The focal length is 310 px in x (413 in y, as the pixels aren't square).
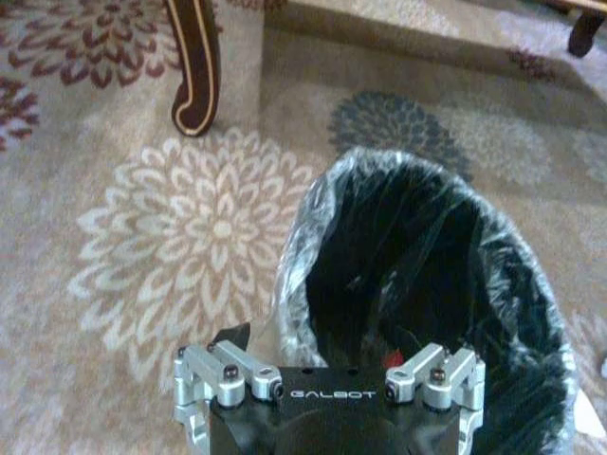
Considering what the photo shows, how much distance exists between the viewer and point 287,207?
23.11 inches

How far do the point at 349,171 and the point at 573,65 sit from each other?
1530 mm

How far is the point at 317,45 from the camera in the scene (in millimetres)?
940

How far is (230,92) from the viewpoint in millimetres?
734

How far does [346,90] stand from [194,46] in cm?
43.5

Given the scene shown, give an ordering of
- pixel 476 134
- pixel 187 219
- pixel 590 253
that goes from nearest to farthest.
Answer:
1. pixel 187 219
2. pixel 590 253
3. pixel 476 134

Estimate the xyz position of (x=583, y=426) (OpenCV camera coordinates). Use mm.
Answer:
(420, 230, 464)

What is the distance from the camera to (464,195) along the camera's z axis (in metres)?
0.289

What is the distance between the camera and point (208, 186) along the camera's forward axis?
57.6 cm

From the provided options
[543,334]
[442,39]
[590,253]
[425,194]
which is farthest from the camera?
[442,39]

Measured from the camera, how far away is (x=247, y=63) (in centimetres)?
81.1

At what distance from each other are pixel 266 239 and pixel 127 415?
0.276 metres

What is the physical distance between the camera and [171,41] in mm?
798

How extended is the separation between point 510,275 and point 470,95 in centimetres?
84.6

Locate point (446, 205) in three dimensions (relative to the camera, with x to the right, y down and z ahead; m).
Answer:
(0.133, -0.016, 0.295)

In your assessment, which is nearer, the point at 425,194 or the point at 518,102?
the point at 425,194

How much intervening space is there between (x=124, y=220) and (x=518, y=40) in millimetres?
1555

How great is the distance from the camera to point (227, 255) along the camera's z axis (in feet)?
1.671

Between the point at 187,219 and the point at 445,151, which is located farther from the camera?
the point at 445,151

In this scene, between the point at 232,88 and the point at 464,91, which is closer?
the point at 232,88

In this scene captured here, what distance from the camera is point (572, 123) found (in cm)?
99.9

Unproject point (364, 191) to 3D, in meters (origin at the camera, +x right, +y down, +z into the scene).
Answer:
(0.051, -0.024, 0.280)

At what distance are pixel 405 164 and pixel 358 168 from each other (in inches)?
2.13
